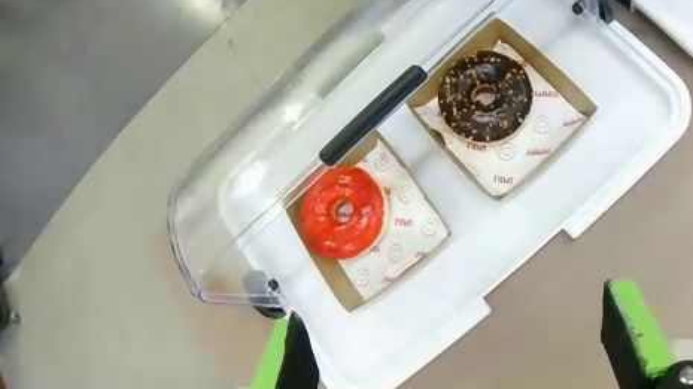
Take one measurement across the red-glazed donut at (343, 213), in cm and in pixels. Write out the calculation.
True span ≈ 9.3 cm
Opposite edges: (311, 247), (376, 183)
Span in the image = √((376 − 311)² + (247 − 183)²) = 91 px
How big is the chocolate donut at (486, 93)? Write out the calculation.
True span ≈ 9.2 cm
Opposite edges: (438, 96), (532, 96)
Span in the image = 532 − 438 = 94 px
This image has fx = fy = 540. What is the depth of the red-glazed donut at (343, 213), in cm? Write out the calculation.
Distance from the camera = focal length × true span / span in the image = 540 × 9.3 / 91 = 55.2 cm
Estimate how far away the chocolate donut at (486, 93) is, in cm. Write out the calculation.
Distance from the camera = focal length × true span / span in the image = 540 × 9.2 / 94 = 52.9 cm
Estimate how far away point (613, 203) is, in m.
0.484
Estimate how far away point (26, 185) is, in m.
2.063
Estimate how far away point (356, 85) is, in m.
0.404
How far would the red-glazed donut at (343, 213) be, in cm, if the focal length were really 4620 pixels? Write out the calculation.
Distance from the camera = focal length × true span / span in the image = 4620 × 9.3 / 91 = 472.2 cm
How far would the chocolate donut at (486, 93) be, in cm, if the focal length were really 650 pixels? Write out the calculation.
Distance from the camera = focal length × true span / span in the image = 650 × 9.2 / 94 = 63.6 cm
